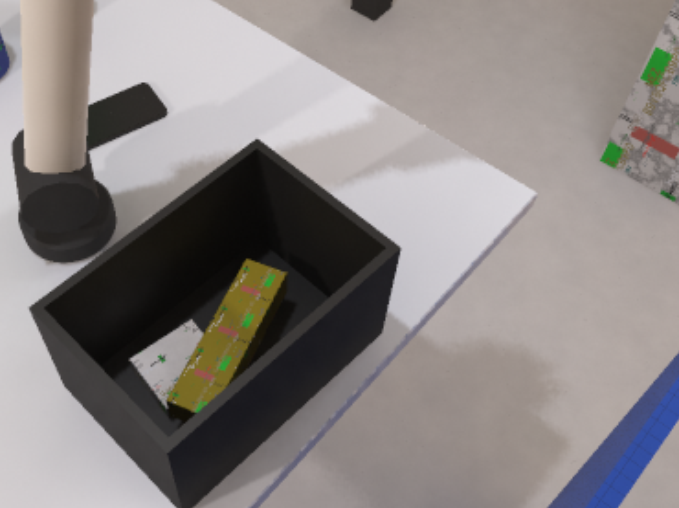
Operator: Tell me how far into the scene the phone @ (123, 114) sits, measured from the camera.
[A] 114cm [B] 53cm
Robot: A
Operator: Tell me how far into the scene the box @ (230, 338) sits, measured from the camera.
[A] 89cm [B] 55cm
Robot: A
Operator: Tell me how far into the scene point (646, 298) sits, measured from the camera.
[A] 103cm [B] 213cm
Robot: B
